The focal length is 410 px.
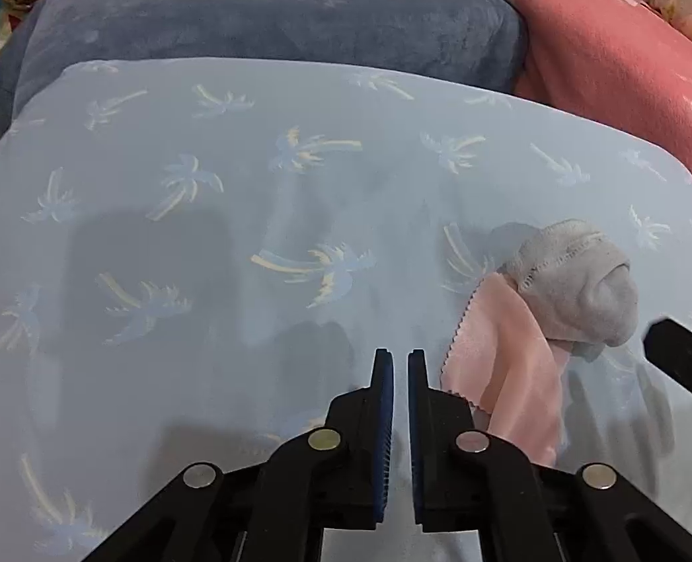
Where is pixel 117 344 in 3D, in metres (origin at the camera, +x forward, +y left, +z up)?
(0.163, 0.105, -0.029)

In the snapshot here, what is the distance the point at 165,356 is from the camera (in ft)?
0.537

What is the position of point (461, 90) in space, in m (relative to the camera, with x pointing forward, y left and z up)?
(0.299, -0.091, 0.157)

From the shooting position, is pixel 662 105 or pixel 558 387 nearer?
pixel 558 387

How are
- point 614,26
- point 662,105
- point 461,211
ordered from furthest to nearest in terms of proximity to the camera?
point 614,26 > point 662,105 > point 461,211

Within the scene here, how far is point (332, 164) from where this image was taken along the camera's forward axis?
23.3 centimetres

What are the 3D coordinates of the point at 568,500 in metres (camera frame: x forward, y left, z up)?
(0.059, -0.039, -0.042)

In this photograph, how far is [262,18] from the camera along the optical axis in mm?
362

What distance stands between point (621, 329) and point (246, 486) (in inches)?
6.74

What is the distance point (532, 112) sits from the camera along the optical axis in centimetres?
29.9

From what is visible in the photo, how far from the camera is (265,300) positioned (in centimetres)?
18.3

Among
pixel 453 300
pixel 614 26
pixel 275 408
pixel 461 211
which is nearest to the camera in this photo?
pixel 275 408

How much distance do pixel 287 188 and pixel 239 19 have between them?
0.877 feet

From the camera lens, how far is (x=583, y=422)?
16.4 centimetres

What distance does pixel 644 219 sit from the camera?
0.250 metres

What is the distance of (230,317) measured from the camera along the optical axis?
0.581 ft

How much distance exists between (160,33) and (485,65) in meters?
0.473

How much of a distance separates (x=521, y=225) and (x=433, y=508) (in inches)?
7.87

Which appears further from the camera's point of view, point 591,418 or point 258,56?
point 258,56

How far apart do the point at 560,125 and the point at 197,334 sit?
0.320m

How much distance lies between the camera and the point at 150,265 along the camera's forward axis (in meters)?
0.186

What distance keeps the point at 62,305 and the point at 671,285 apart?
1.222 ft
